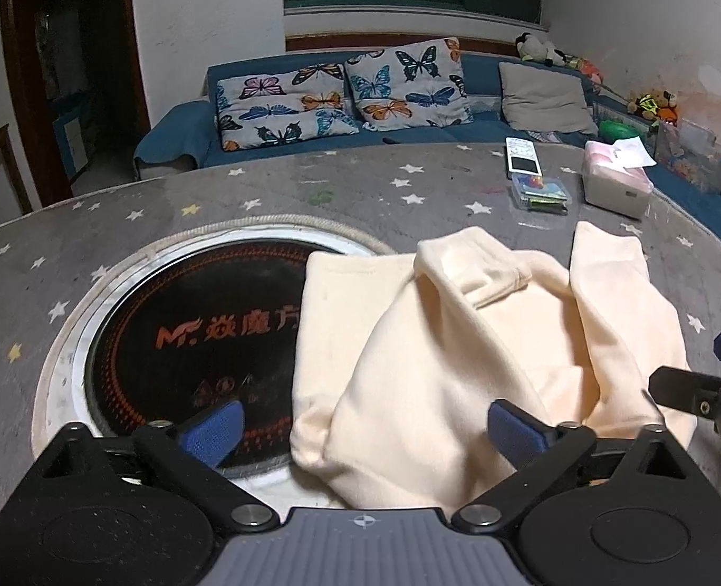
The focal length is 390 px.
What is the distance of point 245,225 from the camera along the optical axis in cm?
38.3

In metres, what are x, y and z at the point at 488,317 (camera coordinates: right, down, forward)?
(0.088, 0.016, 0.261)

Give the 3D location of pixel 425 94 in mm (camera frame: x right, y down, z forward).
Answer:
(317, -986, 1755)

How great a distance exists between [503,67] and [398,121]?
0.792 m

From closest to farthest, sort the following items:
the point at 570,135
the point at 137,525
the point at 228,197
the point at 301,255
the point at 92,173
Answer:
the point at 137,525 → the point at 301,255 → the point at 228,197 → the point at 570,135 → the point at 92,173

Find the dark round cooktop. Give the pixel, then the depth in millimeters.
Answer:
[179, 337], 265 millimeters

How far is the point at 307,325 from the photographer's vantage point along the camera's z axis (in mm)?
259

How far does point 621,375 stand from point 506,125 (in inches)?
82.12

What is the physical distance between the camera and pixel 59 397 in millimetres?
214

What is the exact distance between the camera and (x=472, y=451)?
0.159 m

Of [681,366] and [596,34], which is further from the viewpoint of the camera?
[596,34]

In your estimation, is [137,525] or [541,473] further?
[541,473]

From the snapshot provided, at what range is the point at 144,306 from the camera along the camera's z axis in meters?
0.292

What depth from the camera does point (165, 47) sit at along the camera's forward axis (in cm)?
153.4

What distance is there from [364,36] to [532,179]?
80.16 inches

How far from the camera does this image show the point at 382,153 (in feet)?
1.758

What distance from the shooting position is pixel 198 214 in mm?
406

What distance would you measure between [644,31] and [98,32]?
422.8cm
